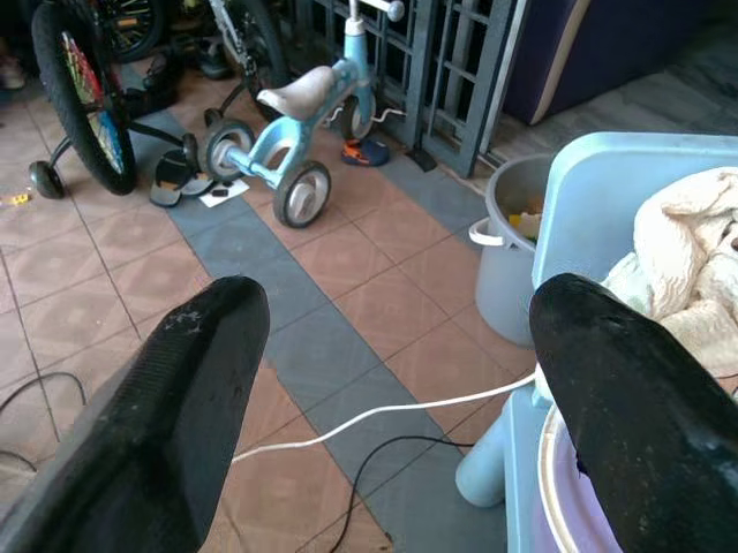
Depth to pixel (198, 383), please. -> The depth is 0.065 m.
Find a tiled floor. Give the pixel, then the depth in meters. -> (346, 259), 1.143 m
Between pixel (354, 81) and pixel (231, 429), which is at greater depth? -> Pixel (354, 81), it's more distant.
